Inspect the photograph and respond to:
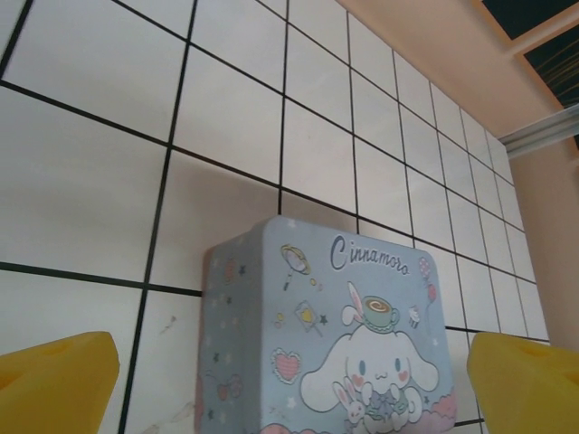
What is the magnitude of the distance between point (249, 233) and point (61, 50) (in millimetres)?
168

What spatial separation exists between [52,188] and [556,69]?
0.77 m

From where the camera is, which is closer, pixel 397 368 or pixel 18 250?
pixel 18 250

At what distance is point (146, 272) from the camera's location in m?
0.22

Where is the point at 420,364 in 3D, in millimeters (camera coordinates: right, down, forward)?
(91, 101, 245)

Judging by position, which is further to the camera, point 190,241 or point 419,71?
point 419,71

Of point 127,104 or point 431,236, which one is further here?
point 431,236

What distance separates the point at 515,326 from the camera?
0.54 metres

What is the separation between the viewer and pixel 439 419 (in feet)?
0.80

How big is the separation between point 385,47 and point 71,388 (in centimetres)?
56.5

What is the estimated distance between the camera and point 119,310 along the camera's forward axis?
204 mm

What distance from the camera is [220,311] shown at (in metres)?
0.21

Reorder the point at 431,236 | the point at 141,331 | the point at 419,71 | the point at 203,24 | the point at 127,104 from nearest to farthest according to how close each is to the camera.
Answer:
1. the point at 141,331
2. the point at 127,104
3. the point at 203,24
4. the point at 431,236
5. the point at 419,71

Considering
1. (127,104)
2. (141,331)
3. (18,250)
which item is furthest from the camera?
(127,104)

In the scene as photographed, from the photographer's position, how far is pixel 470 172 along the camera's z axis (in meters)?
0.60

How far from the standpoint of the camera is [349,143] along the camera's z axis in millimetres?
395

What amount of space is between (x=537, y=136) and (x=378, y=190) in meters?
0.57

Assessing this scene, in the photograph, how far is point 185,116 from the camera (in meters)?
0.27

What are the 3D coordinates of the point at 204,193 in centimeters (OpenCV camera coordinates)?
(-6.1, -1.9, 26.1)

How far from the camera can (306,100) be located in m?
0.37

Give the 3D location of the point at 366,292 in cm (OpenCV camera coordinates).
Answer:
(5.1, 4.7, 22.9)

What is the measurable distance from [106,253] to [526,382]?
0.677ft

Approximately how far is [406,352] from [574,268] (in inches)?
24.24
